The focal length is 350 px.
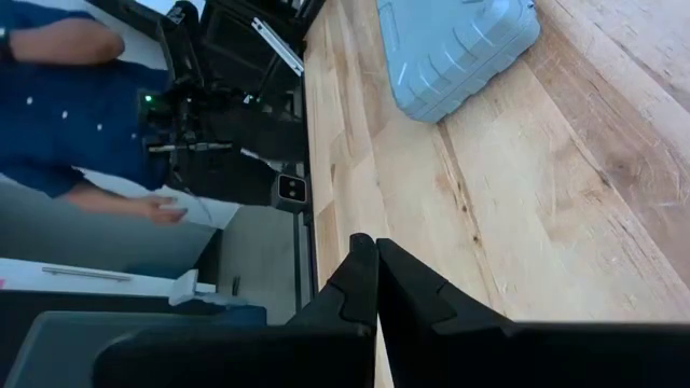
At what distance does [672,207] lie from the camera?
6.69 inches

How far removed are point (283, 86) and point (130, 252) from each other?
331.2cm

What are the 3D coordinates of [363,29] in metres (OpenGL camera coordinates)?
(0.025, 0.246, -0.515)

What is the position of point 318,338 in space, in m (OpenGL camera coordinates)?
(-0.003, -0.014, -0.034)

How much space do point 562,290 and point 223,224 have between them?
3.69 metres

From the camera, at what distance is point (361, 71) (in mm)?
484

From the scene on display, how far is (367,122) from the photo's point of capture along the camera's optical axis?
0.44m

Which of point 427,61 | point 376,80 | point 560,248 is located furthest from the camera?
point 376,80

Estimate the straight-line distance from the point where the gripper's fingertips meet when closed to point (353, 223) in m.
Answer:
0.30

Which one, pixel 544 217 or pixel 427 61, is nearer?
pixel 544 217

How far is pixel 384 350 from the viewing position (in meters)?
0.31

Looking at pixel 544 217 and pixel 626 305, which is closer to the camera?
pixel 626 305

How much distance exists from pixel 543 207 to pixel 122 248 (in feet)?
12.77

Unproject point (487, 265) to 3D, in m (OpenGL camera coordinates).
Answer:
(0.100, -0.050, -0.245)

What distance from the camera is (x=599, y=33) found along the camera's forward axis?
220 millimetres

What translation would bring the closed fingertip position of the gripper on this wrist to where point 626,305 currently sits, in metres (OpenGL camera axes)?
(0.131, -0.037, -0.065)

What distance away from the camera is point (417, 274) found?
77 mm

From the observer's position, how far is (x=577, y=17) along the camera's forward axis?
0.24m

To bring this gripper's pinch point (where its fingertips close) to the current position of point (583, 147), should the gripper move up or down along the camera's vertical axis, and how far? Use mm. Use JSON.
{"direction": "up", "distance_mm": 48}

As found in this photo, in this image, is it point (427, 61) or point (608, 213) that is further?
point (427, 61)

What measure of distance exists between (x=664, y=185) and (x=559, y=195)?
51mm

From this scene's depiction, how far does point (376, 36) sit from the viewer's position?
47.4cm

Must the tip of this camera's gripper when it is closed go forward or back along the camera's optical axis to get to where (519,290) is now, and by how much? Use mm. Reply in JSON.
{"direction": "forward", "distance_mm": 113}

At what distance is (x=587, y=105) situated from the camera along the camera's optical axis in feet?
0.71

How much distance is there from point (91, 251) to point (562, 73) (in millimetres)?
4000

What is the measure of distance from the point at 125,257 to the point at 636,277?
13.114ft

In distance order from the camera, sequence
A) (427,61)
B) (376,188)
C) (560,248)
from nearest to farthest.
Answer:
(560,248), (427,61), (376,188)
